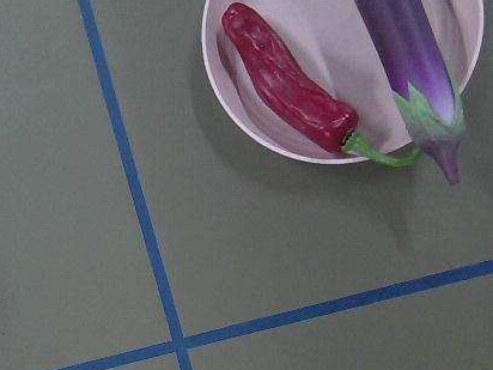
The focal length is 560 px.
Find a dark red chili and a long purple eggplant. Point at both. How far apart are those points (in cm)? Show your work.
Dark red chili: pixel (321, 116), depth ≈ 39.6 cm
Long purple eggplant: pixel (388, 1), depth ≈ 35.1 cm
Offset in the image plane ≈ 7.0 cm
Depth offset = 39.6 - 35.1 = 4.5 cm
Total distance = sqrt(offset in the image plane^2 + depth offset^2) = sqrt(7.0^2 + 4.5^2) = 8.3 cm
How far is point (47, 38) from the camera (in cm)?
44.8
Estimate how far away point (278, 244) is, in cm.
43.0
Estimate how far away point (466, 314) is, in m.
0.413
